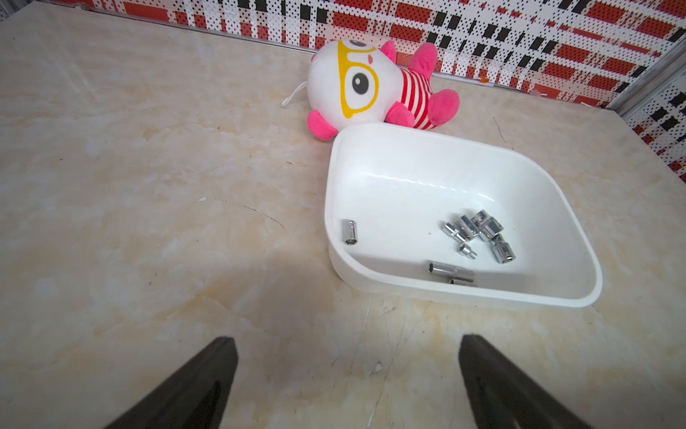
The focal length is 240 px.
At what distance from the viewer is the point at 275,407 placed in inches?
6.78

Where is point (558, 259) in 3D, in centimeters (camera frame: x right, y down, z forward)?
(21.2, 4.4, 24.1)

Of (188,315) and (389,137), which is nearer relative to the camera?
(188,315)

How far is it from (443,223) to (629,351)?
218mm

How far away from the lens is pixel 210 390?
0.081 metres

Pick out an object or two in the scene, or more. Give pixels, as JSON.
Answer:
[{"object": "white storage box", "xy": [463, 297]}]

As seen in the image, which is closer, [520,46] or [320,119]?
[320,119]

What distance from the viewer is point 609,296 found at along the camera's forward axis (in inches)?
10.98

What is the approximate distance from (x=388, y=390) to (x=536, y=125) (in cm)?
51.0

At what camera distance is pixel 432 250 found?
26.2cm

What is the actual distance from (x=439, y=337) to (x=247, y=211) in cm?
21.7

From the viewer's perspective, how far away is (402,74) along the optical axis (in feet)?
1.020

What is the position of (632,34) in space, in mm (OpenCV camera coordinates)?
(582, -340, 489)

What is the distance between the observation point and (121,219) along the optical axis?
221 mm

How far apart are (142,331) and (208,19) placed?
0.505 metres

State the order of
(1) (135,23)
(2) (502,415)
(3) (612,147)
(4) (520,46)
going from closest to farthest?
(2) (502,415), (1) (135,23), (3) (612,147), (4) (520,46)

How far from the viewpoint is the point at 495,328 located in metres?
0.233

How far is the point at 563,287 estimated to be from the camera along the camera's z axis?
225 millimetres
